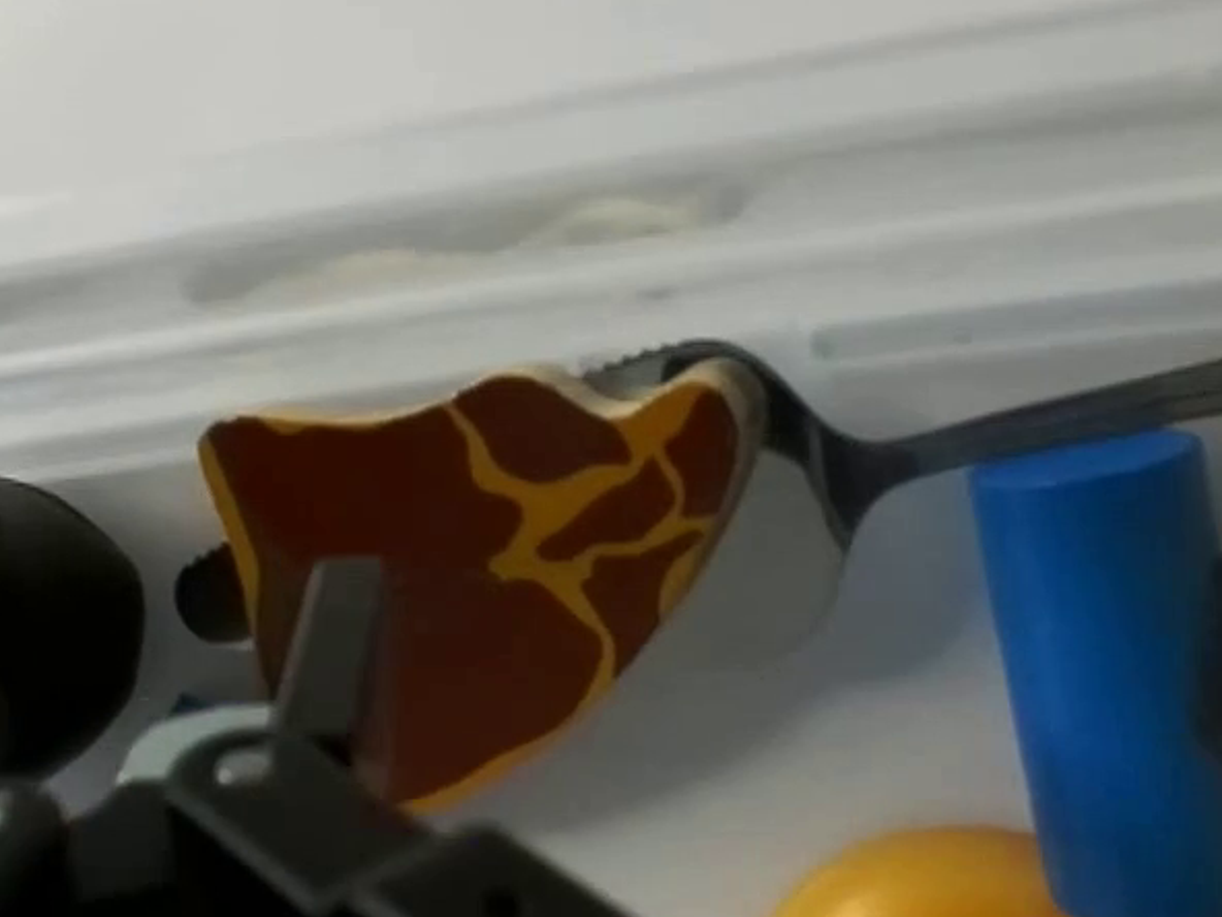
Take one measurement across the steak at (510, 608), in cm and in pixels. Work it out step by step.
Real span ≈ 5.4 cm
Edge pixels: (474, 385), (533, 750)
Span in pixels = √((533 − 474)² + (750 − 385)²) = 370 px
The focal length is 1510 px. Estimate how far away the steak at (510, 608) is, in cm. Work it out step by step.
Depth = focal length × real span / span in pixels = 1510 × 5.4 / 370 = 22.0 cm
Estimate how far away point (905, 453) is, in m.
0.216
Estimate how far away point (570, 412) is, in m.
0.206
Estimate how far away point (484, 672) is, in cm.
21.8
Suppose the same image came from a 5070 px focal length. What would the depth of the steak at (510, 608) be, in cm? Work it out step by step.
Depth = focal length × real span / span in pixels = 5070 × 5.4 / 370 = 74.0 cm
